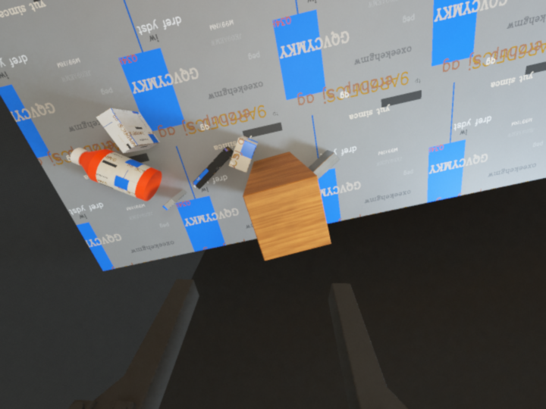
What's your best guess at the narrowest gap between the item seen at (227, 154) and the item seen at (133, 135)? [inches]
3.8
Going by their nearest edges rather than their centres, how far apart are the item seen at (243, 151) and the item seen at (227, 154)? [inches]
0.2
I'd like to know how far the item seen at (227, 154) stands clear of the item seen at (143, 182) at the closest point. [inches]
2.6
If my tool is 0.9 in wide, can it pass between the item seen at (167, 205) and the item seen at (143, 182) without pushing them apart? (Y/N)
Y
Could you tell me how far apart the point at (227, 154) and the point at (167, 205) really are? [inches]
5.7
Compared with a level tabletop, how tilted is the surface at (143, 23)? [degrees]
0
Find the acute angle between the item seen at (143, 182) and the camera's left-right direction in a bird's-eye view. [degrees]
25
